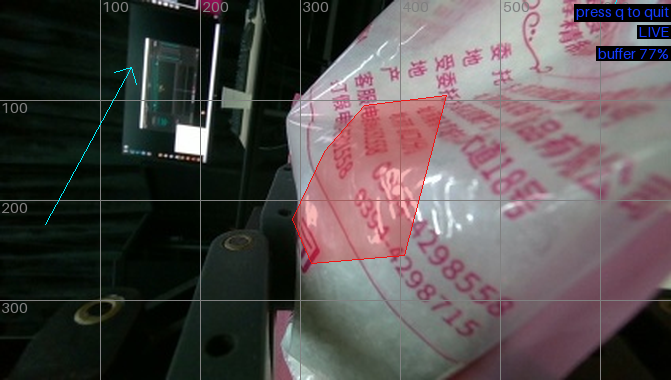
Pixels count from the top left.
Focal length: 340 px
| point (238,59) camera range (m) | 2.08 |
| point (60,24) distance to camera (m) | 2.09 |
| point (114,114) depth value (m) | 2.27 |
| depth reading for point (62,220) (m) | 2.34 |
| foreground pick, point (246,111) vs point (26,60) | point (246,111) |
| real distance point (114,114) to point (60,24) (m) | 0.58 |
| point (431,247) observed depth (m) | 0.06 |
